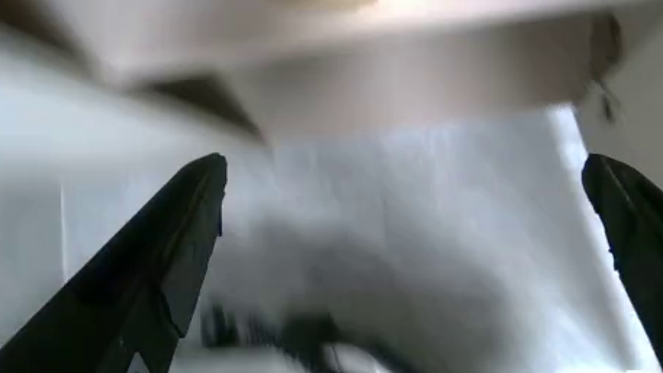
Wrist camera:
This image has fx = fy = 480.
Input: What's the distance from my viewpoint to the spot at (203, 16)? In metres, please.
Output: 0.353 metres
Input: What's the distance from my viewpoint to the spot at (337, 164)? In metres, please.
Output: 0.754 metres
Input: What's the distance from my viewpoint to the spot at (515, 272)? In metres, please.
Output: 0.672 metres
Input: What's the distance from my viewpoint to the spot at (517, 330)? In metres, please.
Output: 0.665 metres
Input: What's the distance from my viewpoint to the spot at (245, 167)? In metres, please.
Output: 0.793 metres
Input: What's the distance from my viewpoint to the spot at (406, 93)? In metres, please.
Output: 0.608 metres
